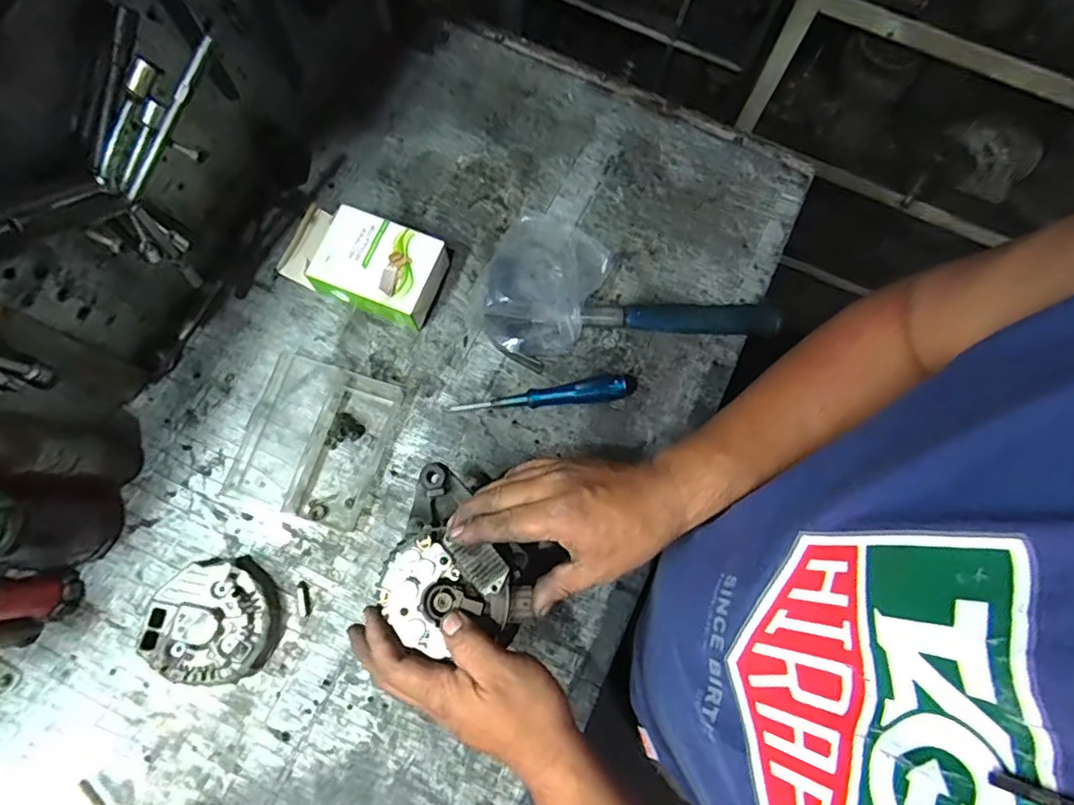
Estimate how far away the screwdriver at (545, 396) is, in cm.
60.9
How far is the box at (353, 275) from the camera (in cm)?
62.3
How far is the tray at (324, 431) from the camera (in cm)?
59.3
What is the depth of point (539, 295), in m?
0.597
